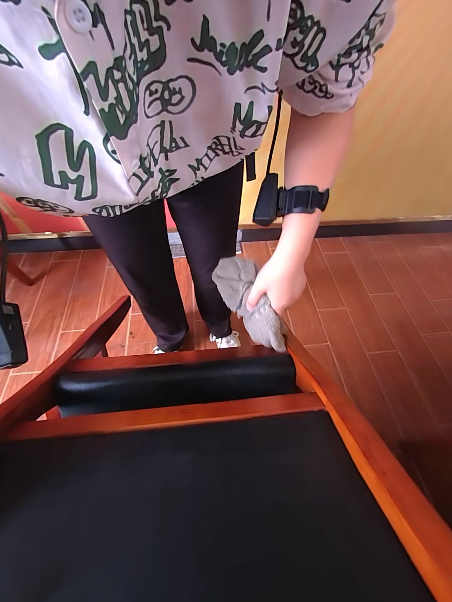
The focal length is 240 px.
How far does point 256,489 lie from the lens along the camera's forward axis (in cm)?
37.8

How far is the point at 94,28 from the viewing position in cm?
12.1

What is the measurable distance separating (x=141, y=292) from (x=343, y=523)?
57.0cm

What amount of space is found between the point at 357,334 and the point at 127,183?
3.647 ft

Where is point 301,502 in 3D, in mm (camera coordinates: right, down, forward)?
(111, 295, 345)

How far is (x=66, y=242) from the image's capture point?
1.341 m

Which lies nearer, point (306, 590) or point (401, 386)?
point (306, 590)

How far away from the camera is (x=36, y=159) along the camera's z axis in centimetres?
18.9

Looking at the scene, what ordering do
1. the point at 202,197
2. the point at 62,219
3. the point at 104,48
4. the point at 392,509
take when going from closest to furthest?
the point at 104,48 < the point at 392,509 < the point at 202,197 < the point at 62,219

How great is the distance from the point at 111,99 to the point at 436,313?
1467mm

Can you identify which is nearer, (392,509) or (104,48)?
(104,48)

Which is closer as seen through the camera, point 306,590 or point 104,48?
point 104,48

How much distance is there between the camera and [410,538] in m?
0.170

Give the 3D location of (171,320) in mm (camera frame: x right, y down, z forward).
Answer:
(-184, 67, 796)

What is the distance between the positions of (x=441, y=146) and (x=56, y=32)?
158.4 cm

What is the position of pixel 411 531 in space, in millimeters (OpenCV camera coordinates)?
(133, 166, 170)

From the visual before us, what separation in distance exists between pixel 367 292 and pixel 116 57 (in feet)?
4.296

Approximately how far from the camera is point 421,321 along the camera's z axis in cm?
109.2

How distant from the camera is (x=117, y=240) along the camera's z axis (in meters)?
0.506

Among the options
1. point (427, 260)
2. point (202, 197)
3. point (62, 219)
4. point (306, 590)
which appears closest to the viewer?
point (306, 590)

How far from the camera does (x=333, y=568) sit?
301mm

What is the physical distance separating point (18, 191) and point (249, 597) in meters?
0.565

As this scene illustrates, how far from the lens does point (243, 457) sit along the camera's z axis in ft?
1.317
